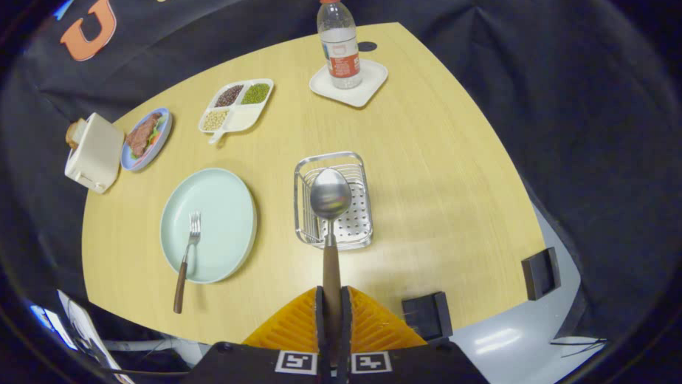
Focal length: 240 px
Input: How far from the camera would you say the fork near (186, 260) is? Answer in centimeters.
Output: 30.5
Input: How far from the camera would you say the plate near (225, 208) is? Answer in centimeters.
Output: 34.8
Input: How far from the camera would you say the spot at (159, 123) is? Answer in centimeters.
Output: 47.3
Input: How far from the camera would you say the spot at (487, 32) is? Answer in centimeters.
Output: 54.0
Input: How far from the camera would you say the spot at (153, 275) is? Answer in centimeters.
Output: 32.2
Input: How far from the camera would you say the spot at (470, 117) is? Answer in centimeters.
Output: 34.9
